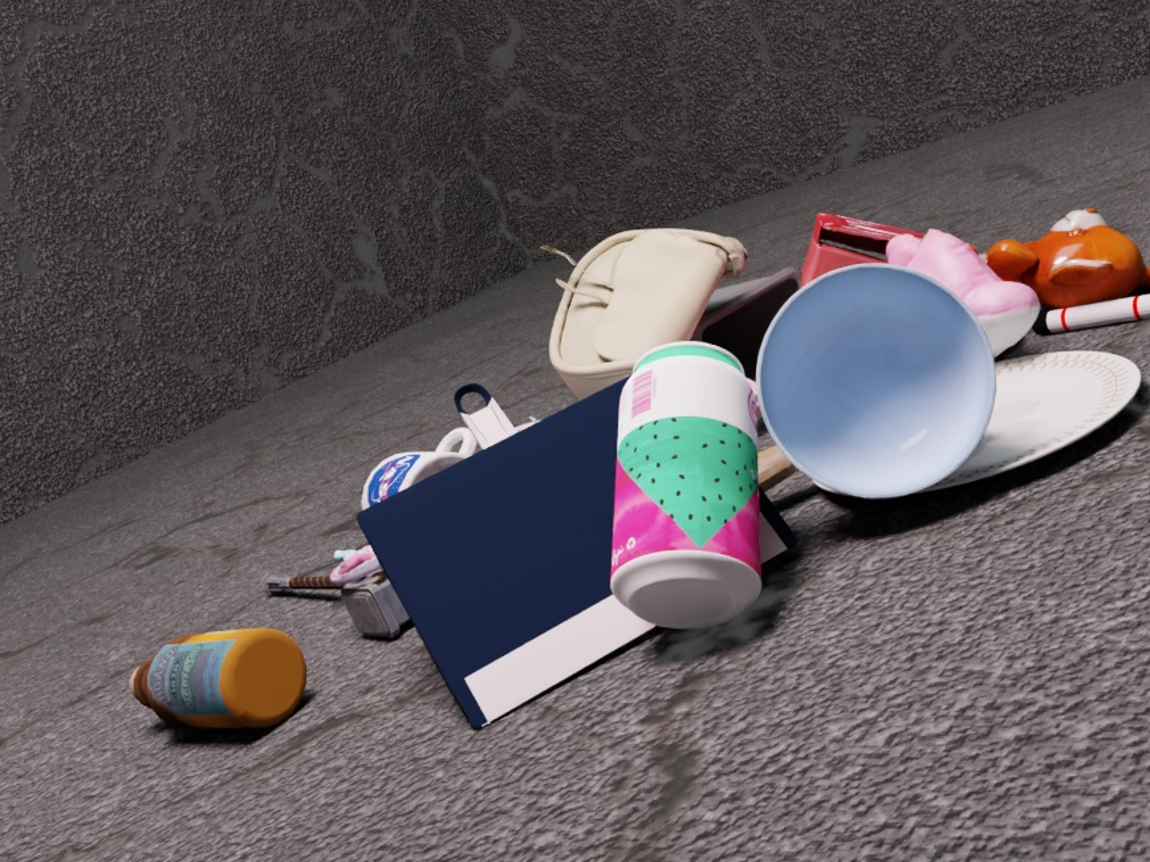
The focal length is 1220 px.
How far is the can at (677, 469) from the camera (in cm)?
75.1
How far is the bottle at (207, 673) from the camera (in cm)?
88.1
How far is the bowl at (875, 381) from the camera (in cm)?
79.9
